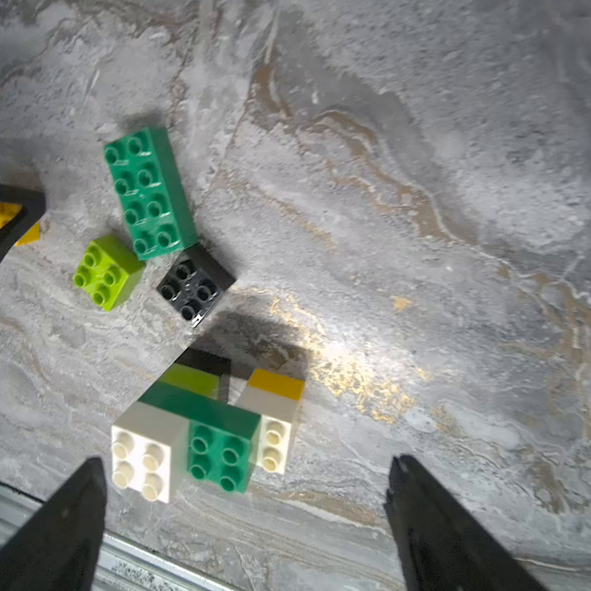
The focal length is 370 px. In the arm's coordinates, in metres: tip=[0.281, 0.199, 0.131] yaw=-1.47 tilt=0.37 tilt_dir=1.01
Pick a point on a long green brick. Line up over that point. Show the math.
Long green brick: pixel (222, 430)
Spot straight below the gripper: (321, 310)
Gap right in the image ≈ -0.039 m
Gap up in the image ≈ -0.043 m
Image right, in the arm's axes = (cos(yaw), sin(yaw)) = (cos(-1.47), sin(-1.47)) = (0.101, -0.995)
Image up, in the arm's axes = (-sin(yaw), cos(yaw)) = (0.995, 0.101)
Move = gap right · image right + gap up · image up = -0.039 · (0.101, -0.995) + (-0.043) · (0.995, 0.101) = (-0.047, 0.034) m
Goal = tip + move = (0.281, 0.199) + (-0.047, 0.034) = (0.234, 0.233) m
Length of the move = √((-0.047)² + 0.034²) = 0.058 m
Already lined up (within 0.02 m)? 0.058 ≥ 0.02, so no
